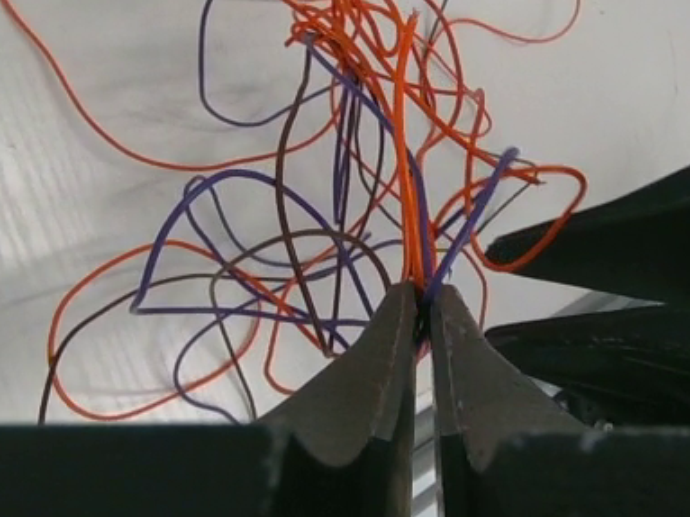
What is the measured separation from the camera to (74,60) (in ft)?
0.923

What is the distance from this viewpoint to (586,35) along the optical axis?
0.455 metres

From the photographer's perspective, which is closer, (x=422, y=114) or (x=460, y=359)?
(x=460, y=359)

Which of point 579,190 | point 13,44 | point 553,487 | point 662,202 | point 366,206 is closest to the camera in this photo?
point 553,487

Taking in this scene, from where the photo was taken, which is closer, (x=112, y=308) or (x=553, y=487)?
(x=553, y=487)

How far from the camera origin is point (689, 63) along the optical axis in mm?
534

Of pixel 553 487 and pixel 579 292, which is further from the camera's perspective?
pixel 579 292

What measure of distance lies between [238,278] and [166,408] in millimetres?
62

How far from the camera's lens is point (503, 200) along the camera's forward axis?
42.0 centimetres

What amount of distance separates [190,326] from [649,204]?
20.3cm

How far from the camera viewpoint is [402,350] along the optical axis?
0.105 meters

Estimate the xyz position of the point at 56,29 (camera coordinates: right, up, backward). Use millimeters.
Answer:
(-111, 88, -277)

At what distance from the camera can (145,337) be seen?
0.987ft

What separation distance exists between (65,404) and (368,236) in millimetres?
155

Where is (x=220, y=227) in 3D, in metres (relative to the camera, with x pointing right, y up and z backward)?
(-0.056, 0.014, -0.317)

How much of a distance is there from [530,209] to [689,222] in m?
0.260

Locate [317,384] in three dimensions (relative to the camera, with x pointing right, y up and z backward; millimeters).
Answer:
(-4, -16, -94)

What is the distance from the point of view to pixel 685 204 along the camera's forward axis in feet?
0.565

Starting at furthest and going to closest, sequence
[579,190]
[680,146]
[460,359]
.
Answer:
[680,146]
[579,190]
[460,359]

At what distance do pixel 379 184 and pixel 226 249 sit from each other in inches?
3.50

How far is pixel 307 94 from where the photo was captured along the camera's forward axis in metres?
0.339

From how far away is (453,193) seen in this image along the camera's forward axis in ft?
1.291
